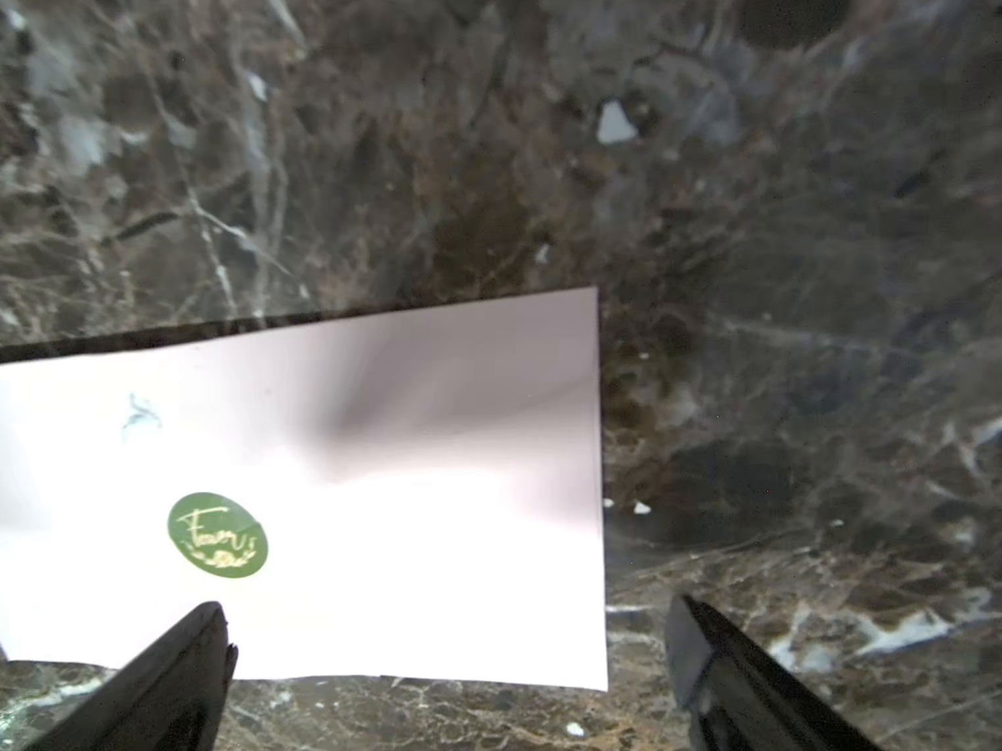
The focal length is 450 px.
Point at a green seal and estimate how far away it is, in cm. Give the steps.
Pixel: (213, 529)
Edges: (172, 507), (263, 564)
Size in the image = √((263 − 172)² + (564 − 507)²) = 107 px
Real size ≈ 3.1 cm
Depth = focal length × real size / size in the image = 450 × 3.1 / 107 = 13.0 cm
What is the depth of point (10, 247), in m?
0.108
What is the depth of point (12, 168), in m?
0.101
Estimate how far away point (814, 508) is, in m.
0.103
